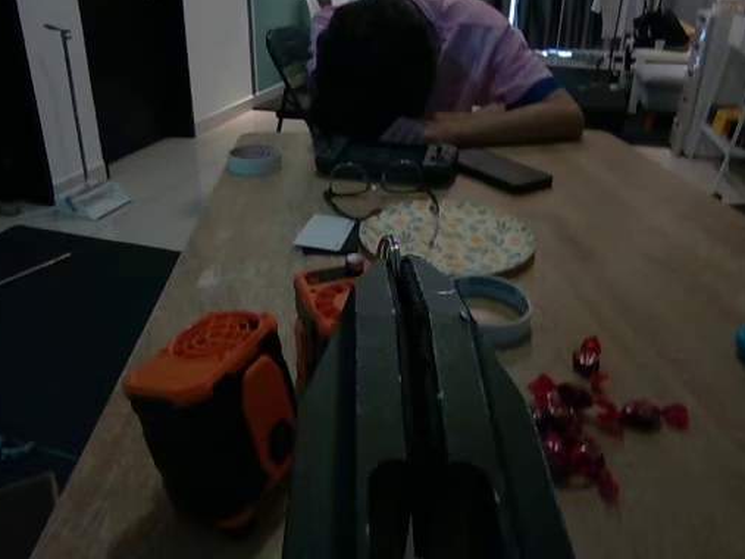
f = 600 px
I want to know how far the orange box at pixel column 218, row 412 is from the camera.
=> Estimated at 31.0 cm.
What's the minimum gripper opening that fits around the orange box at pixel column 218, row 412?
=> 8.4 cm
